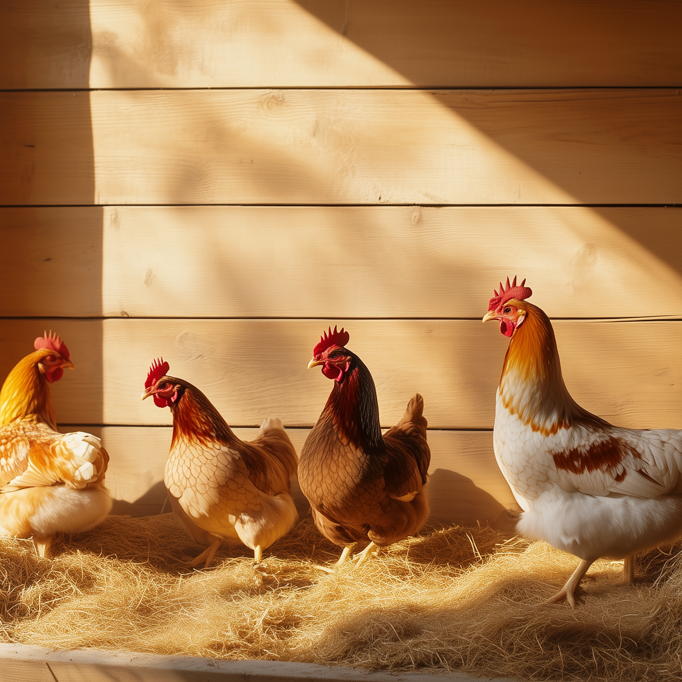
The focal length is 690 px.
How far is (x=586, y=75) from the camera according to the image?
2.25 meters

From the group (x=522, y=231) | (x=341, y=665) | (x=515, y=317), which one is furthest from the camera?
(x=522, y=231)

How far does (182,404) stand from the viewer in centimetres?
218

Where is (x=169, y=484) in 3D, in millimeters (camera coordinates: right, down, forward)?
(-524, 443, 2174)

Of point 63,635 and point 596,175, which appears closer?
point 63,635

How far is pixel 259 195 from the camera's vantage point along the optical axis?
242cm

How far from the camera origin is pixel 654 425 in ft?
7.50

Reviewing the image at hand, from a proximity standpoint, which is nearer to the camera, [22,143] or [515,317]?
[515,317]

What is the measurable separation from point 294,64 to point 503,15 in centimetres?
72

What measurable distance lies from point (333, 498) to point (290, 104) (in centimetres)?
132

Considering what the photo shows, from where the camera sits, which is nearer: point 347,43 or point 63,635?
point 63,635

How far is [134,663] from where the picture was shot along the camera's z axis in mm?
1556

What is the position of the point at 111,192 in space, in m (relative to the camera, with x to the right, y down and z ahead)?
(-0.80, -0.52, 2.48)

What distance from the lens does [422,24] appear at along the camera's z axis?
231cm

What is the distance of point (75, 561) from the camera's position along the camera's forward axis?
216 centimetres

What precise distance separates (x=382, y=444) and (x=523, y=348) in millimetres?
515

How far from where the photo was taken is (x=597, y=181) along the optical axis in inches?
89.3

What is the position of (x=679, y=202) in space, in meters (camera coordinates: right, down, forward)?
(1.13, -0.46, 2.24)

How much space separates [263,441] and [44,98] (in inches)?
56.1

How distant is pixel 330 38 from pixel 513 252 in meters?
0.95

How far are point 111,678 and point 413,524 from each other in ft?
3.12

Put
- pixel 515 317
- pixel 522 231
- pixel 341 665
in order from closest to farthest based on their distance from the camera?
pixel 341 665 → pixel 515 317 → pixel 522 231

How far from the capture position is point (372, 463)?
6.63 ft
